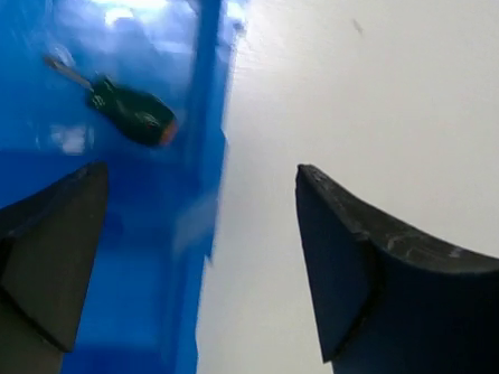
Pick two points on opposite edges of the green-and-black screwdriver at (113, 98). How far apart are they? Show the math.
Physical size ≈ 9.9 cm
Endpoints: (49, 56), (171, 137)
Size in pixels = √((171 - 49)² + (137 - 56)²) = 146 px
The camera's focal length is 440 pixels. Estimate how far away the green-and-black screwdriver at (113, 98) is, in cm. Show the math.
Distance = focal length · physical size / size in pixels = 440 · 9.9 / 146 = 29.8 cm
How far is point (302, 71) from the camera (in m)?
0.333
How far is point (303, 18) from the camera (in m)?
0.327
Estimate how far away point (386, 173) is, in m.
0.360
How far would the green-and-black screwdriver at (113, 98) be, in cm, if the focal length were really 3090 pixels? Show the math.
Distance = focal length · physical size / size in pixels = 3090 · 9.9 / 146 = 209.5 cm
